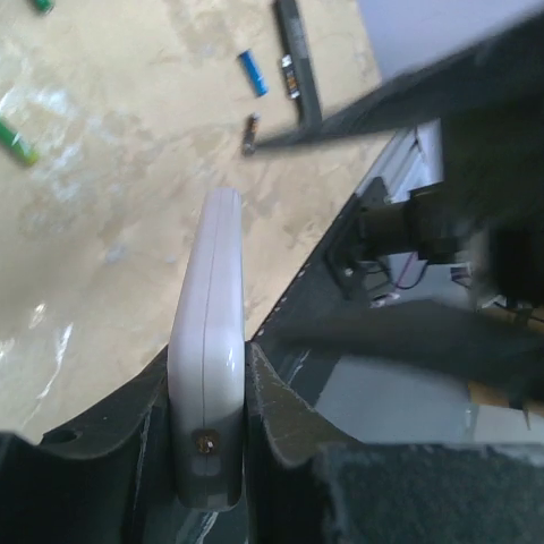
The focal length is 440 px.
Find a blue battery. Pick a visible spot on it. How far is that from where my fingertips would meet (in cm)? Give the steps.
Where the fingertips would meet: pixel (215, 348), depth ≈ 14.8 cm
Blue battery: pixel (246, 57), depth ≈ 41.4 cm
Forward = object depth - fingertip depth = 41.4 - 14.8 = 26.6 cm
Right of the fingertips ≈ 1.5 cm
Down from the fingertips ≈ -23.0 cm
Straight-line distance = √(forward² + right² + down²) = √(26.6² + 1.5² + (-23.0)²) = 35.2 cm
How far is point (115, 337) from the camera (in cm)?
29.5
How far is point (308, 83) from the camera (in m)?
0.48
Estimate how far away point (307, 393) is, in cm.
44.3
